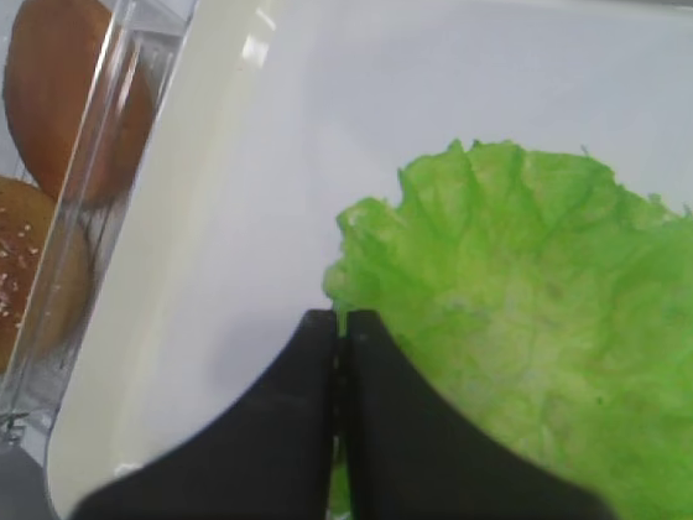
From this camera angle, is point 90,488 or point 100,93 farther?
point 90,488

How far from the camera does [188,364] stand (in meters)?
0.253

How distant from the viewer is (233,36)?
0.827ft

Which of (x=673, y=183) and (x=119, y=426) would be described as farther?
(x=119, y=426)

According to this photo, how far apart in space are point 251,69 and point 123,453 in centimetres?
17.4

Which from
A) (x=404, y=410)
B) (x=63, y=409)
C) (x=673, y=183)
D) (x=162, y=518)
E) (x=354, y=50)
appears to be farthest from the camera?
(x=63, y=409)

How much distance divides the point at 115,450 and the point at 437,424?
0.749 ft

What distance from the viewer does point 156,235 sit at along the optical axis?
0.257 m

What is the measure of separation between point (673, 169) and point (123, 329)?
8.40 inches

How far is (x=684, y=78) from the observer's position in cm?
17.0

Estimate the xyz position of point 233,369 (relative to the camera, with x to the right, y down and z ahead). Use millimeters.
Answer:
(-45, 43, 241)

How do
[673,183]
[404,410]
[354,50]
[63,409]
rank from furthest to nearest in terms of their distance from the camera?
[63,409] → [354,50] → [673,183] → [404,410]

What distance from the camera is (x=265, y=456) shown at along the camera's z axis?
67 millimetres

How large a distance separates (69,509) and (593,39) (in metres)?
0.257

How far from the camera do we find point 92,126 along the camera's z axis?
0.767 ft

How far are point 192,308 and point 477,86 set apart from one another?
14.5 cm

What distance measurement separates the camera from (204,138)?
0.257 m

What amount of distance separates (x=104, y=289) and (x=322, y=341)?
0.570ft

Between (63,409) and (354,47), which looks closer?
(354,47)

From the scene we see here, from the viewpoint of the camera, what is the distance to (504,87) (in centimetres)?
19.7

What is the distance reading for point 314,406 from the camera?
82mm

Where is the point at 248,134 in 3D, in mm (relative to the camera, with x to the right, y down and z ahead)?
(-41, -53, 252)

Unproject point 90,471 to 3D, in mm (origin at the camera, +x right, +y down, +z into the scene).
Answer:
(-107, 88, 259)
